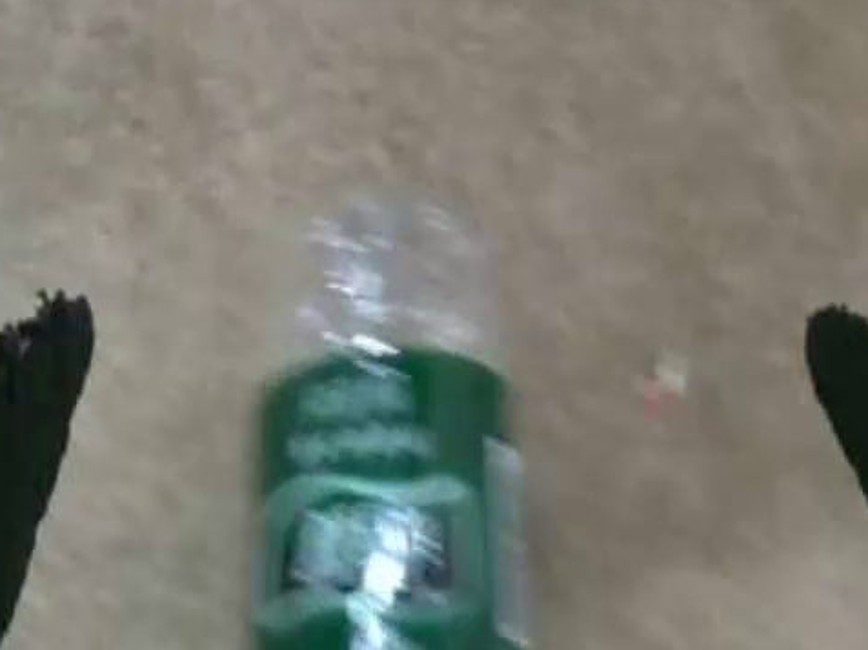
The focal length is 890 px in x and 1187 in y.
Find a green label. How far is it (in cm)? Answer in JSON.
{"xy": [392, 474], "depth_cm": 18.8}
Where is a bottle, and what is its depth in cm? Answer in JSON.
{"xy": [392, 601], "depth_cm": 18.1}
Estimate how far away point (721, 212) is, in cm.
30.5
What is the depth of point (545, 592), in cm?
24.5
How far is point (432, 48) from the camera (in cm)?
30.7
